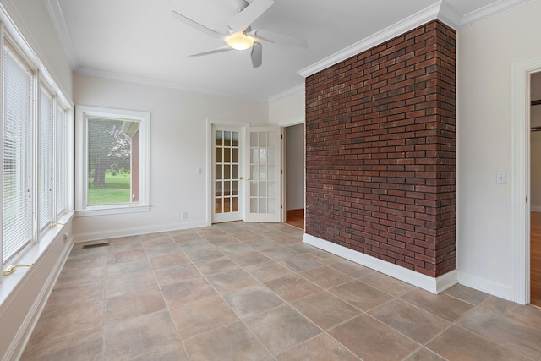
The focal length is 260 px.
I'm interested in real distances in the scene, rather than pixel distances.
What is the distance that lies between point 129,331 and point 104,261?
164cm

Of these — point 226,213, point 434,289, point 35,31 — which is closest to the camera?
point 35,31

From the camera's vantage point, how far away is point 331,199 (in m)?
3.52

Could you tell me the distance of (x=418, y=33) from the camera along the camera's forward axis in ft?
8.37

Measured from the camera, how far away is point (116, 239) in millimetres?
4062

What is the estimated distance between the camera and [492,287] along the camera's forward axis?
2.37 m

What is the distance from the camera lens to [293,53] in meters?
3.35

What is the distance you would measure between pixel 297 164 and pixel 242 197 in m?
1.99

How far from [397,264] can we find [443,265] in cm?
40

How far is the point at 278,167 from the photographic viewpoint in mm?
5277

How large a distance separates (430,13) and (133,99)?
4114mm

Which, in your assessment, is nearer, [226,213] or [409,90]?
[409,90]

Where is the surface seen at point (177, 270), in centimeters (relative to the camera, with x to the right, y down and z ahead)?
(-102, 99, 289)

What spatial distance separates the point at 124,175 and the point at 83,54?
1.81m

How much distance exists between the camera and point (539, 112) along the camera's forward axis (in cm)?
583

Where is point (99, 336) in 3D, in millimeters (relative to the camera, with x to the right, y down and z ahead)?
(-1160, 1054, 1793)

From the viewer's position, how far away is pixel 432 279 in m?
2.42

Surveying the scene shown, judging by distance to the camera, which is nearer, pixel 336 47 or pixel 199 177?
pixel 336 47

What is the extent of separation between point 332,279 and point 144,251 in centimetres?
246

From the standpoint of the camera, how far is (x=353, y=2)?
7.68 ft

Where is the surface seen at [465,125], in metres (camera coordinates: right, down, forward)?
(1.86, -0.53, 2.53)

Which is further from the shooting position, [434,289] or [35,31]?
[434,289]

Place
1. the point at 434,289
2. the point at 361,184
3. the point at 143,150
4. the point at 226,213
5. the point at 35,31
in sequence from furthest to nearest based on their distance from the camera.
the point at 226,213, the point at 143,150, the point at 361,184, the point at 434,289, the point at 35,31
